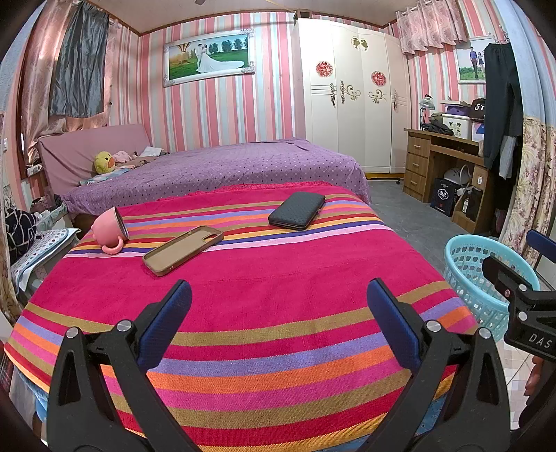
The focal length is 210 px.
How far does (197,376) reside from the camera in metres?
0.151

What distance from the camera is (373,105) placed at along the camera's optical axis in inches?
89.42

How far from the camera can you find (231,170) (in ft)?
3.706

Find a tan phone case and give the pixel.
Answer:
[183, 250]

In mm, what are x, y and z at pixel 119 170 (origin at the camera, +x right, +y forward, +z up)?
(-1495, 1582, 483)

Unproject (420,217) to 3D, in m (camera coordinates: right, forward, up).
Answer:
(1.246, 1.581, 0.034)

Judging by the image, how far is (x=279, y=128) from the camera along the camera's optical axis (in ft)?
9.472

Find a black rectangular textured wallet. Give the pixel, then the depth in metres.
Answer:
(297, 210), 0.440 metres

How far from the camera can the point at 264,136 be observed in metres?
2.911

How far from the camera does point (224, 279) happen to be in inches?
10.98

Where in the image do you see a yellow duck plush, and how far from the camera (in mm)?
(103, 161), 1441 mm

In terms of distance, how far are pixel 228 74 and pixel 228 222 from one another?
2.934 m

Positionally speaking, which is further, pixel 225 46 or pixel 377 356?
pixel 225 46

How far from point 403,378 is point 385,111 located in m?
2.995

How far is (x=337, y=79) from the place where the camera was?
210.7cm

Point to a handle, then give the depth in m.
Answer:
(120, 247), 0.341 m

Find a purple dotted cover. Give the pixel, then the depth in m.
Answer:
[215, 170], 1.138 m

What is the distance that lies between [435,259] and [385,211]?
758 millimetres

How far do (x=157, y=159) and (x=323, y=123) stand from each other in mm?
1982

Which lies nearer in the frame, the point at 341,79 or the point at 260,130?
the point at 341,79

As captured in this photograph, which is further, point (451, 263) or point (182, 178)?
point (182, 178)

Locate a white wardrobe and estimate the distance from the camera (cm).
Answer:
(350, 94), 219.6 cm

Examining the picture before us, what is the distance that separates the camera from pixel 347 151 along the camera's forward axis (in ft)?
8.216
